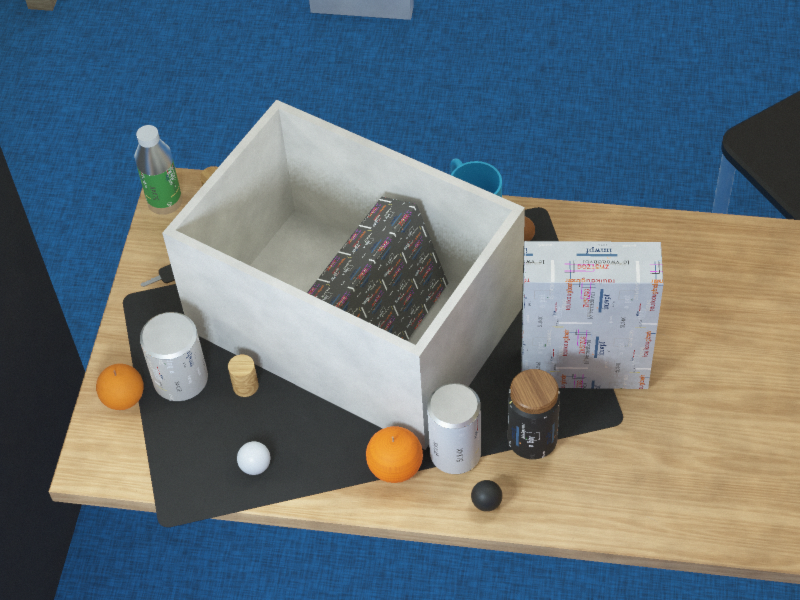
The can @ x=454, y=428 and the point at x=509, y=179 differ in depth, and the closer of them is the can @ x=454, y=428.
The estimated depth of the key @ x=162, y=276 from the camera is 7.5 feet.
The ball @ x=253, y=458 appears at a camera distance of 6.7 feet.
The Euclidean distance from the can @ x=454, y=428 to the ball @ x=253, y=458 measures 0.9 feet.
The camera is separated from the box @ x=591, y=311 by 6.5 feet.
The point at x=613, y=151 is at a depth of 11.3 feet.
Straight-line distance, the key @ x=162, y=276 to the box @ x=591, y=311: 2.1 feet.
Seen from the camera, the point at x=111, y=415 lies at a depth of 7.1 feet.
